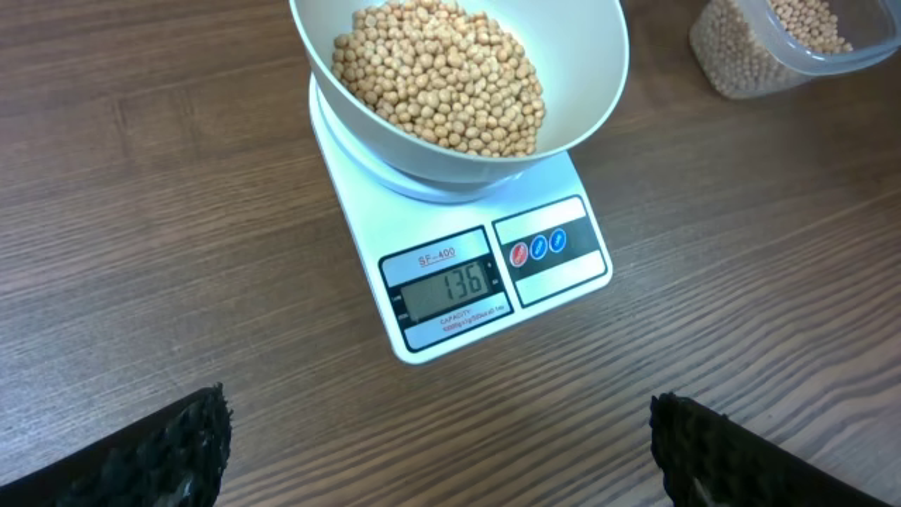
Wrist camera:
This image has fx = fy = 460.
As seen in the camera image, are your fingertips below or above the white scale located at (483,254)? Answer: Below
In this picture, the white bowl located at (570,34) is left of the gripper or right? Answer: Right
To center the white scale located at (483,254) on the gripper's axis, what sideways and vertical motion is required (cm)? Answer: Right 1.9 centimetres, down 4.5 centimetres
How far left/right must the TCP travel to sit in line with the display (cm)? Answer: Right 0.4 centimetres
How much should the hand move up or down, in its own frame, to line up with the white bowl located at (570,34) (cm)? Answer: Up 7.1 centimetres
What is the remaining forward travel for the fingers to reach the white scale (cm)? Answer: 17.0 centimetres
